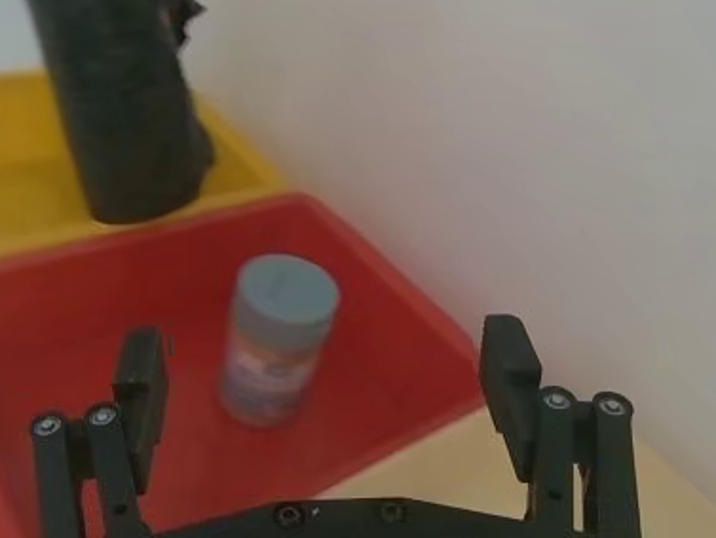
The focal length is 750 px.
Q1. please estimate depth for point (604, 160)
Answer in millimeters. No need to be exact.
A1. Close to 354 mm.

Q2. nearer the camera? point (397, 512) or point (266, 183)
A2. Point (397, 512) is the nearer one.

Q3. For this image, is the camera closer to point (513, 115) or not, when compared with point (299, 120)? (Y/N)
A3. Y

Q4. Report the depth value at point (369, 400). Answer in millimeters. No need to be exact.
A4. Close to 424 mm.

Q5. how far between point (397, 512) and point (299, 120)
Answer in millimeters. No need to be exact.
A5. It comes to 404 mm.

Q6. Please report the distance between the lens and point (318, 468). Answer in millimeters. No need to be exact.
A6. I'd say 383 mm.

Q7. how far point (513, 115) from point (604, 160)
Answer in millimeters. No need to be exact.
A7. The distance is about 53 mm.

